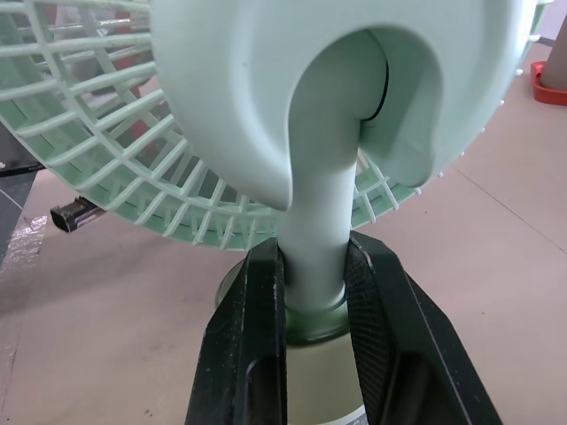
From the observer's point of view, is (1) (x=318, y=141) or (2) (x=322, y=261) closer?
(1) (x=318, y=141)

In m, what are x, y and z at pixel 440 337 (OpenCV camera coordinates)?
(0.027, 0.022, 0.060)

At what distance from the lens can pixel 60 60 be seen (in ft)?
0.23

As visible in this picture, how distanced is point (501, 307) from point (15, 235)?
14.31 inches

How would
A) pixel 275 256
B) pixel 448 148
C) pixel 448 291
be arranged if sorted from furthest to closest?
pixel 448 291
pixel 275 256
pixel 448 148

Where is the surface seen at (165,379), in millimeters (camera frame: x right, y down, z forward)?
(-64, 89, 187)

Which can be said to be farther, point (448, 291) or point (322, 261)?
point (448, 291)

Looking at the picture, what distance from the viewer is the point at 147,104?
77 mm

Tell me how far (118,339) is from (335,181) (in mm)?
194

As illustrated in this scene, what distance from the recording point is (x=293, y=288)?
8.9 cm

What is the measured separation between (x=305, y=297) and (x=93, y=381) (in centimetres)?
16.3

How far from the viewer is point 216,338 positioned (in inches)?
2.49

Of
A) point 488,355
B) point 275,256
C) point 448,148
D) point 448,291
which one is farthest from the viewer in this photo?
point 448,291

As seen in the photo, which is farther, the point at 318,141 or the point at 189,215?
the point at 189,215

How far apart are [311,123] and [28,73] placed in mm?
59

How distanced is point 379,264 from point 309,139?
30mm

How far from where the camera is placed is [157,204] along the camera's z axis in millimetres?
86

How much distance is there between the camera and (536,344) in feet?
0.63

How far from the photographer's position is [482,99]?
2.13 inches

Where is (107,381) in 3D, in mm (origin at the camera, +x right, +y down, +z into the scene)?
(-96, 91, 188)

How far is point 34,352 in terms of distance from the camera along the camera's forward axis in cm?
20.4

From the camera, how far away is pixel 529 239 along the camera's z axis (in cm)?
25.0
